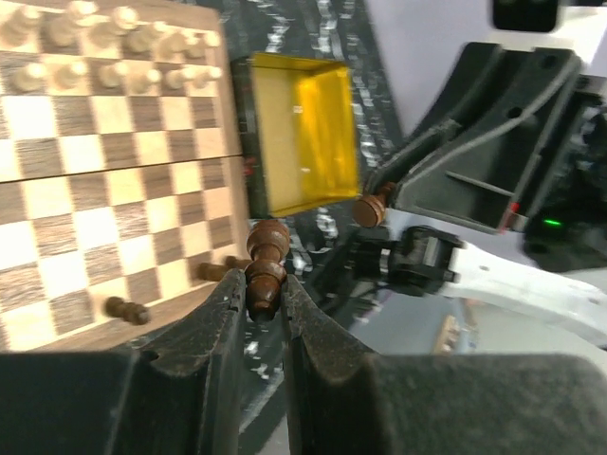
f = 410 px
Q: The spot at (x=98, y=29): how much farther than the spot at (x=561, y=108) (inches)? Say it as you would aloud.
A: three inches
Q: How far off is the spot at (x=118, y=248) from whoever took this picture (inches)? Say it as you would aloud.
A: thirteen inches
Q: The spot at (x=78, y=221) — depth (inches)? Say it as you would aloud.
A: twelve inches
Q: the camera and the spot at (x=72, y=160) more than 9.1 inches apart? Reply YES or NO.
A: YES
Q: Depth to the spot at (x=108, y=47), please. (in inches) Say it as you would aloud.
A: twelve inches
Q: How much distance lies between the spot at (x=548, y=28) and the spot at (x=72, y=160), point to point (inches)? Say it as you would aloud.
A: thirteen inches
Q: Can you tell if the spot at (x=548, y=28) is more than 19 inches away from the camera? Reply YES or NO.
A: NO
